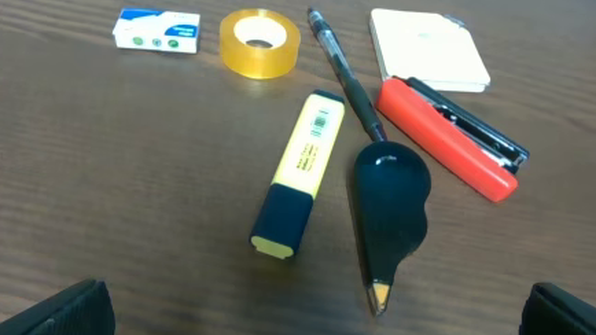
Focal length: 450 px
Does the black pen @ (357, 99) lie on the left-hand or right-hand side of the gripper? right
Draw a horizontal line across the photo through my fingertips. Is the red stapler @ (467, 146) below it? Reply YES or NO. NO
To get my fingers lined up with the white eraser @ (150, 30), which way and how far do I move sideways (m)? left by 0.107
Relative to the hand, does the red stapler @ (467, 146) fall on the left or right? right
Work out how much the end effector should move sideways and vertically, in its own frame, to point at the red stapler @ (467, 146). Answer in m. right by 0.094, down by 0.045
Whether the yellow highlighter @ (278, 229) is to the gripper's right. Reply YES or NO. NO
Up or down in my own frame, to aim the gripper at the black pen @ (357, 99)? down
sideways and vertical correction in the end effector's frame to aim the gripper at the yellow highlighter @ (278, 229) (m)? left by 0.017, down by 0.059
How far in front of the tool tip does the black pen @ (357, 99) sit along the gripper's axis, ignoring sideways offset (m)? 0.210
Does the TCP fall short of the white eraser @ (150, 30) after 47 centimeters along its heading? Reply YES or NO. NO
